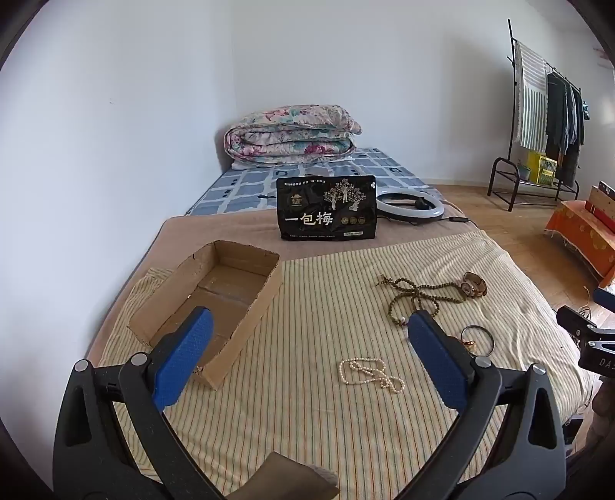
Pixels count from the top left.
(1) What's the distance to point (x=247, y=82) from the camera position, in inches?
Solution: 54.0 in
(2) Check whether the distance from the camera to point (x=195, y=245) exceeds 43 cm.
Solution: yep
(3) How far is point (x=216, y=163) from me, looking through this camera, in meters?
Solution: 1.168 m
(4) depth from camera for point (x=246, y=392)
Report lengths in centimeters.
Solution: 26.9 cm
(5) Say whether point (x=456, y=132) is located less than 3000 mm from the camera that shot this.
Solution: yep
